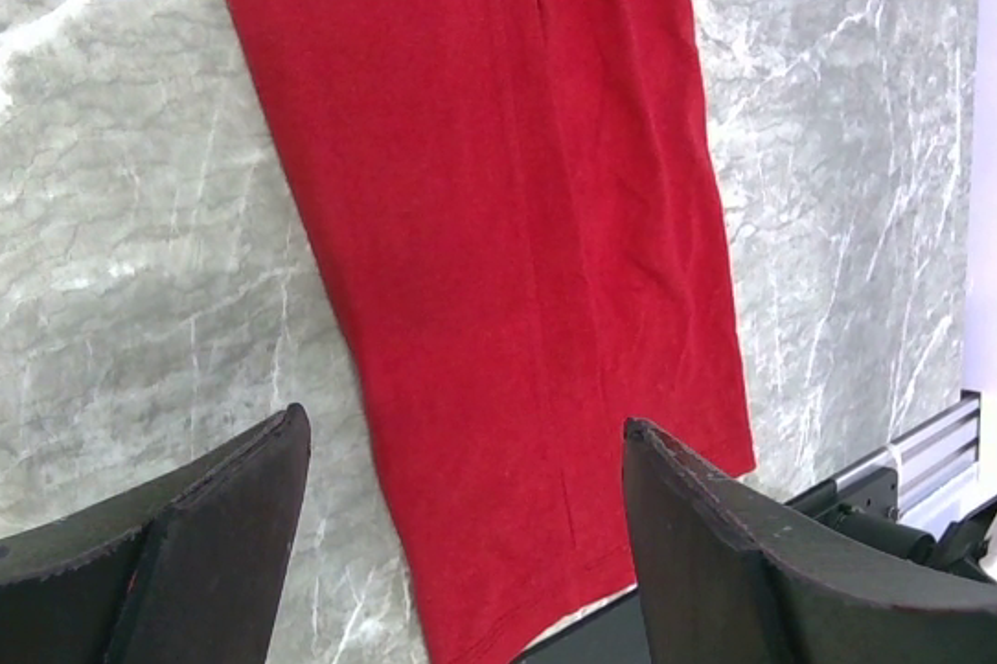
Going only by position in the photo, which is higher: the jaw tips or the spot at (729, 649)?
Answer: the jaw tips
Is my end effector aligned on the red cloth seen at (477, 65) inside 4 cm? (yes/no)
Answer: yes
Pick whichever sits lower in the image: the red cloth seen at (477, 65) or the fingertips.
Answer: the fingertips
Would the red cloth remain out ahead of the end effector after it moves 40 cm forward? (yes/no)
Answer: no
